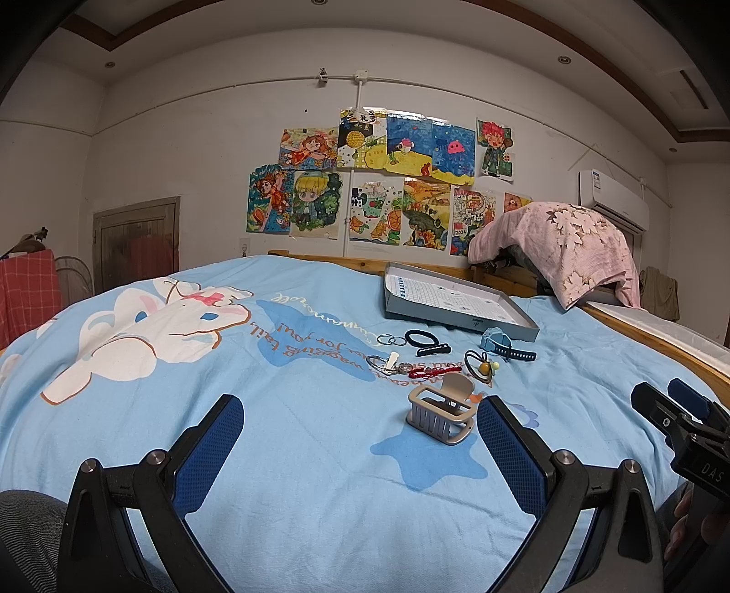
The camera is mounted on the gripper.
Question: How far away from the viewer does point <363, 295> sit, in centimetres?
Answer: 58.6 cm

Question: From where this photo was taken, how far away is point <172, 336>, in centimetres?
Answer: 25.2 cm

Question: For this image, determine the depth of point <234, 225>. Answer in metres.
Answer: 1.381 m

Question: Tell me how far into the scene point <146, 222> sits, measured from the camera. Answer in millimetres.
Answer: 1342 mm

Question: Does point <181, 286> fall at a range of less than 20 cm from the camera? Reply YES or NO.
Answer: NO

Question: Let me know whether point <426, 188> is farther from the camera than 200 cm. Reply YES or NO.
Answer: NO

